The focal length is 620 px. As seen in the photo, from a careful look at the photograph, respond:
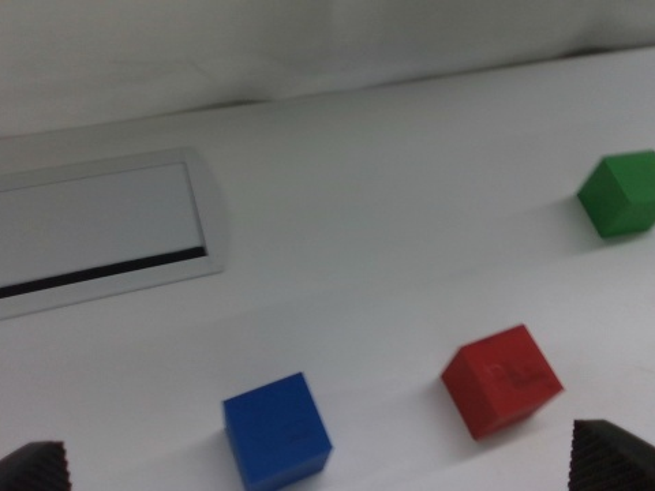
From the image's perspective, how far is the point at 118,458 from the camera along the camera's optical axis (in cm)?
38.6

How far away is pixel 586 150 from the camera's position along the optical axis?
50.1 cm

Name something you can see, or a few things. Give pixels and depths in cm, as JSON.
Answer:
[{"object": "blue cube", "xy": [277, 430], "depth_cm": 34.1}]

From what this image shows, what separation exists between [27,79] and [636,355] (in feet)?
1.52

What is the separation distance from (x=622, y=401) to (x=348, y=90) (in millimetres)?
322

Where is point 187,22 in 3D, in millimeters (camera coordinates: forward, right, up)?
(431, -96, 154)

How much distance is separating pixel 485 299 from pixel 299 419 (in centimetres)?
17.0

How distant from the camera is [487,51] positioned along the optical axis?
55.4 centimetres

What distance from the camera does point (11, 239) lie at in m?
0.46

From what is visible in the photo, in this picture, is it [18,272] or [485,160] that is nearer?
[18,272]

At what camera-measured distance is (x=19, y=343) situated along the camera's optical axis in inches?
16.46

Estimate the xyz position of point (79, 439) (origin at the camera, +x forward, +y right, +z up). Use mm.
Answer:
(390, -154, -121)

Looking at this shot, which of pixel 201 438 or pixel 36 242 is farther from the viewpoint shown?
pixel 36 242

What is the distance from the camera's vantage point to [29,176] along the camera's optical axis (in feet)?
1.56

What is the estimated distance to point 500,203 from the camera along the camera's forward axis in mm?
477

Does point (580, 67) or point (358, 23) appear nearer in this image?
point (358, 23)

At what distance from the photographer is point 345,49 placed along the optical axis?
504 millimetres

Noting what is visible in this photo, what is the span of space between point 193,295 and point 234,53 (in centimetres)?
18.4
